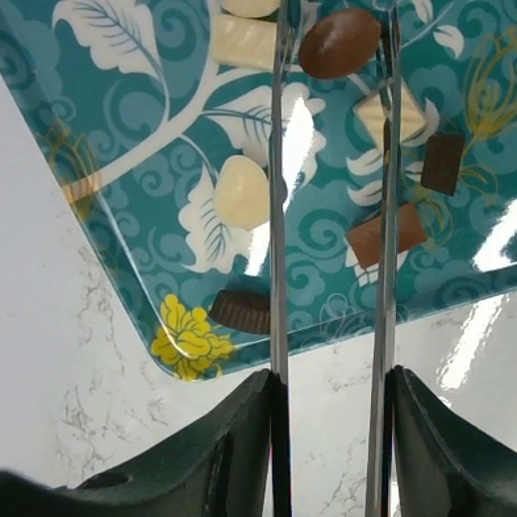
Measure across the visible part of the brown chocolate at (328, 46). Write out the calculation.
Actual span ≈ 3.5 cm
Edges: (299, 58), (379, 28)
Span in pixels = √((379 - 299)² + (58 - 28)²) = 85 px
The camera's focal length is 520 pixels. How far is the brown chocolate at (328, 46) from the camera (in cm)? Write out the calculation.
Distance = focal length × actual span / span in pixels = 520 × 3.5 / 85 = 21.4 cm
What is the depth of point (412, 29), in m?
0.230
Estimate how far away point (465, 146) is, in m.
0.248
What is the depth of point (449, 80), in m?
0.237
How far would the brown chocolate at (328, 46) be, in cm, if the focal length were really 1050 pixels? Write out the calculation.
Distance = focal length × actual span / span in pixels = 1050 × 3.5 / 85 = 43.2 cm
